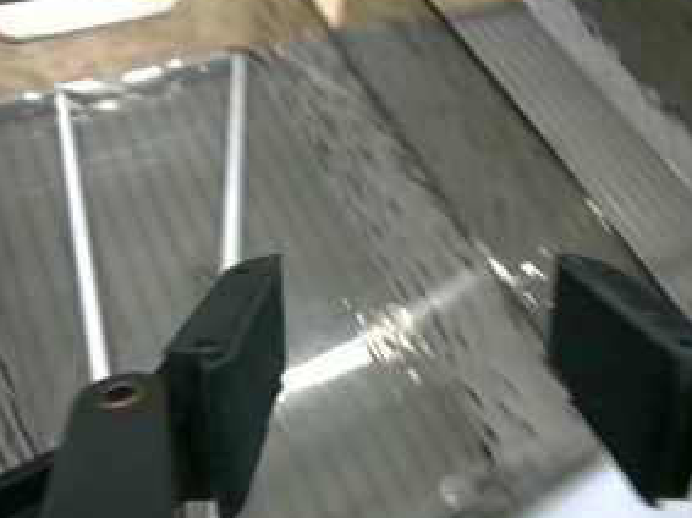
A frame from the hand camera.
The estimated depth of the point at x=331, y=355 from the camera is 0.22 m.
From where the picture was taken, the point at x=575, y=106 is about 0.32 m away.
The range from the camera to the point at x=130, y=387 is 0.07 m.
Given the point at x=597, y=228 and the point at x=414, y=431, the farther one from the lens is the point at x=414, y=431.
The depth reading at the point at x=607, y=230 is 0.18 m.
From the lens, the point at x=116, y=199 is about 0.25 m away.
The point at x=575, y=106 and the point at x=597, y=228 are 0.17 m apart.
